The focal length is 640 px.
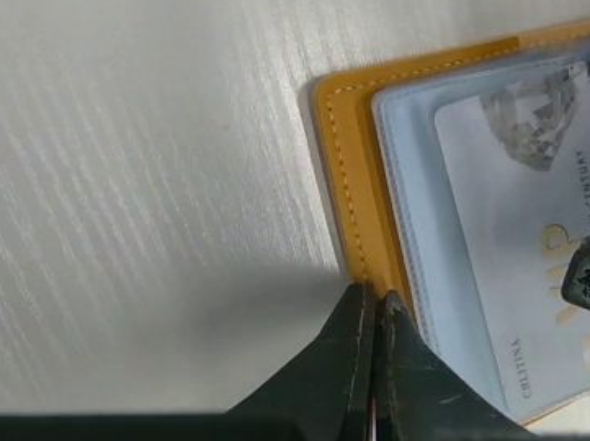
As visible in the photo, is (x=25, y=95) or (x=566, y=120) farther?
(x=566, y=120)

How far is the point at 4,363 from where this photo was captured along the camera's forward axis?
129mm

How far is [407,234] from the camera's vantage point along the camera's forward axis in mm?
143

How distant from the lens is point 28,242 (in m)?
0.13

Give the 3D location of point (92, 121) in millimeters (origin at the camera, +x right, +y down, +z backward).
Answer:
(-39, -19, -129)

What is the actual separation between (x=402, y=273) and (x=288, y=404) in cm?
7.0

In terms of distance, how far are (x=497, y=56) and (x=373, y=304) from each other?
69mm

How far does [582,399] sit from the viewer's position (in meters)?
0.18

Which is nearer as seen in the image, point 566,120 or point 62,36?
point 62,36

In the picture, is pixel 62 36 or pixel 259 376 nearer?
pixel 62 36

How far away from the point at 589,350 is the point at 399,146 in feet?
0.25

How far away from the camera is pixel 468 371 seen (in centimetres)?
15.2

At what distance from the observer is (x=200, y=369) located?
0.464ft

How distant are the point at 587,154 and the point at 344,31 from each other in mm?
65

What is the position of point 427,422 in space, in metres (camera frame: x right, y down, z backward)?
(0.016, 0.024, -0.073)

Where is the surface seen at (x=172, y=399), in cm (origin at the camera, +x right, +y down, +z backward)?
(-2.6, 3.8, -14.0)

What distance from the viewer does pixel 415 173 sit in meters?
0.14

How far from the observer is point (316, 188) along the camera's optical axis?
14.5 centimetres

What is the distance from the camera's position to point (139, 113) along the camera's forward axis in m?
0.13

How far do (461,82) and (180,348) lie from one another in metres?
0.09
